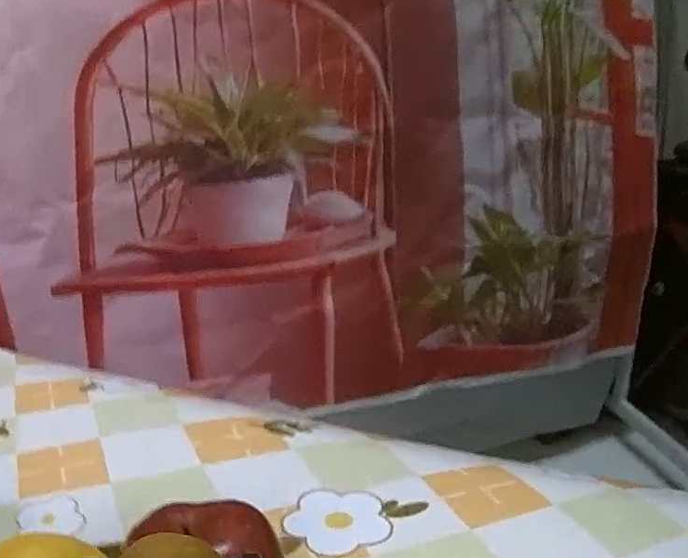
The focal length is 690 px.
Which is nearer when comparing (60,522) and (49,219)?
(60,522)

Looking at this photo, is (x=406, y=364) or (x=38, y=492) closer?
(x=38, y=492)

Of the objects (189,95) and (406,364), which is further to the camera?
(406,364)

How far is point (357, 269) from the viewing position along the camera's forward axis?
0.962m

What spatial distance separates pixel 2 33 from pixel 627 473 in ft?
3.905

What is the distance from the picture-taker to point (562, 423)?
1217 mm

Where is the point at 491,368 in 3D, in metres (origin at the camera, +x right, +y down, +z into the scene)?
(0.238, 0.135, 1.096)

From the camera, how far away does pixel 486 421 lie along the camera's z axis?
44.70 inches

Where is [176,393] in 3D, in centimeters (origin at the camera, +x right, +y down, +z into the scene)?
(-11.9, 8.2, 48.1)

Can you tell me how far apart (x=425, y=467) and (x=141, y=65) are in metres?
0.602

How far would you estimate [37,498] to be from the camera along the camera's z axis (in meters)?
0.352

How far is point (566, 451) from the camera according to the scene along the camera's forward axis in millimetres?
1232

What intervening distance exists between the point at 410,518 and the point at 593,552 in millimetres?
98

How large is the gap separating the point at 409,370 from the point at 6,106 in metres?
0.668

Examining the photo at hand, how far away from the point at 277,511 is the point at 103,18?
0.634m

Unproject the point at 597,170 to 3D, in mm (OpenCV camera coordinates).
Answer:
(409, -183, 1056)

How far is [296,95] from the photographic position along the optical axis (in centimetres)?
86.1

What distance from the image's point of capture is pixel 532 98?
0.987 meters

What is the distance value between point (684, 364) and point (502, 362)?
15.49 inches

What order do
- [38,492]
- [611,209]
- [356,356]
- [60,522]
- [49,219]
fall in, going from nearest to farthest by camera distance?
[60,522] < [38,492] < [49,219] < [356,356] < [611,209]

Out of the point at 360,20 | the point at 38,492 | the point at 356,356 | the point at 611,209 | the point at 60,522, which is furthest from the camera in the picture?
the point at 611,209

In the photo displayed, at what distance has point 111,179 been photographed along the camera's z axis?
0.804m

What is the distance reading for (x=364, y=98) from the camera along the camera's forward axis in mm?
895
